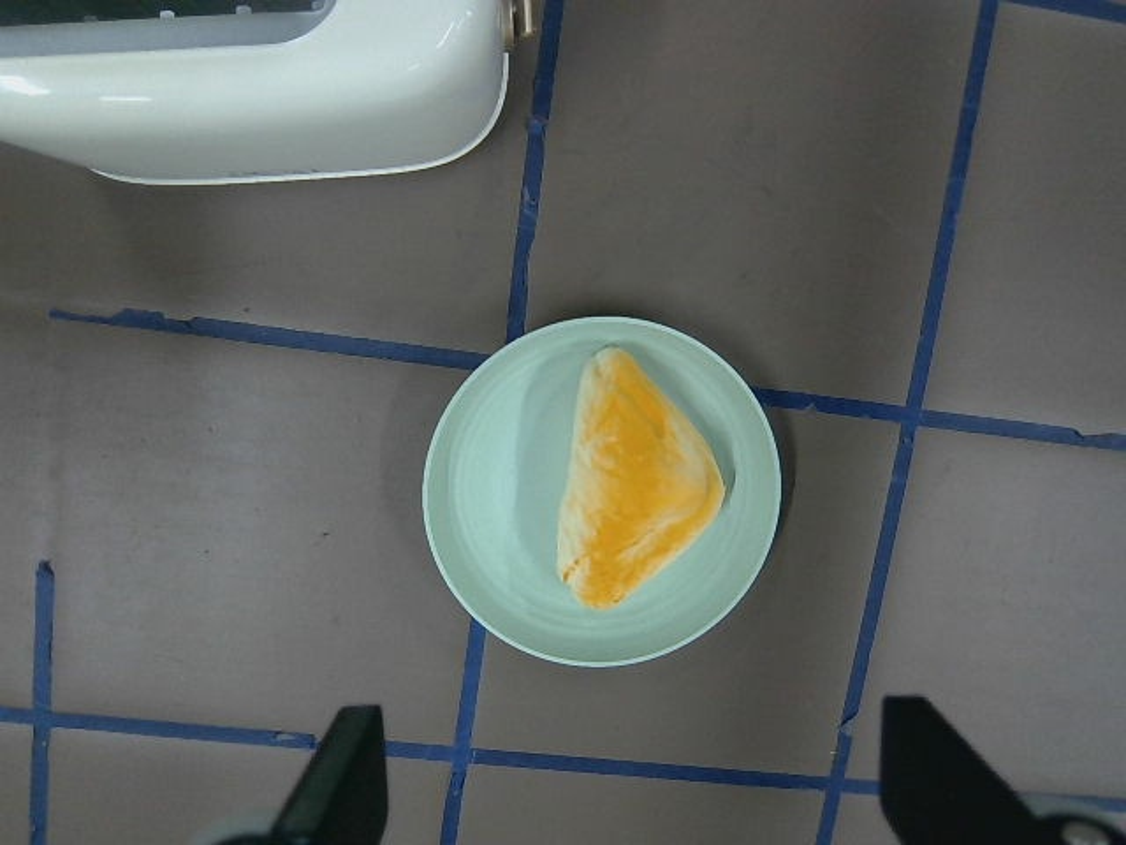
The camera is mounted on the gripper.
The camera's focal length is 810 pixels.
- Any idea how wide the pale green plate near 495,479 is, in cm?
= 20.1
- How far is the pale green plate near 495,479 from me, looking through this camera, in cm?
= 46.2
